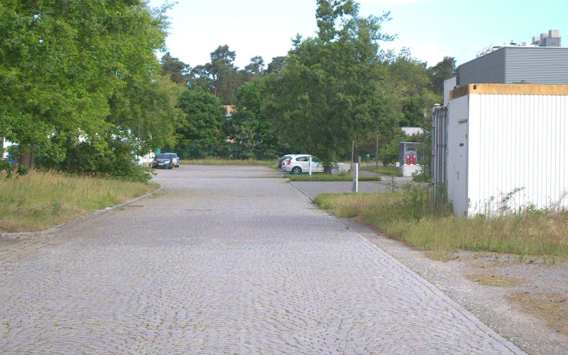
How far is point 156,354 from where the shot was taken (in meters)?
8.94

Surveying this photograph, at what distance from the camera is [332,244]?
20.1 m

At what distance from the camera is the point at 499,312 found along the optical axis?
1162 cm

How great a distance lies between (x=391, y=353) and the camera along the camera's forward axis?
915 centimetres

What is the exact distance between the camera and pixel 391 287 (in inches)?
543

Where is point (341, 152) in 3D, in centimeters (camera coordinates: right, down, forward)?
(379, -166, 7714)

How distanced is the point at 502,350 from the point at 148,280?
6032mm

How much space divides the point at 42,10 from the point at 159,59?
19.5 m

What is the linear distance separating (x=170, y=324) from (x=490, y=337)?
284 cm

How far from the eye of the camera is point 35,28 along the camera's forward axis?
66.5ft

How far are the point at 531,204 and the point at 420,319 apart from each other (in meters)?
11.3

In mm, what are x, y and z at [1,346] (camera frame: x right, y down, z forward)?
(-2263, 1344, 9433)

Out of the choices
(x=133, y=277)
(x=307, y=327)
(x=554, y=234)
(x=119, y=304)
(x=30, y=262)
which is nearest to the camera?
(x=307, y=327)

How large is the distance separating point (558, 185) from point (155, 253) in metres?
7.92

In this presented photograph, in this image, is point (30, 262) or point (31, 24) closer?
point (30, 262)

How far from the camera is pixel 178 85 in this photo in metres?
48.8

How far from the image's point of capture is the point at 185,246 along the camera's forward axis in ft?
65.5

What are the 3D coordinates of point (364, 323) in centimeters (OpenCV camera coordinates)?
(74, 133, 1081)

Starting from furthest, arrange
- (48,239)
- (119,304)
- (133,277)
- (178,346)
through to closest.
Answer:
(48,239), (133,277), (119,304), (178,346)

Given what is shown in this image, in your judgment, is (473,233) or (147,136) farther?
(147,136)

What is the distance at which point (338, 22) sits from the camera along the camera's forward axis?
7800 centimetres

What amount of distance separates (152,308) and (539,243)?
8.39 metres

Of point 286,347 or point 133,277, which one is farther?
point 133,277
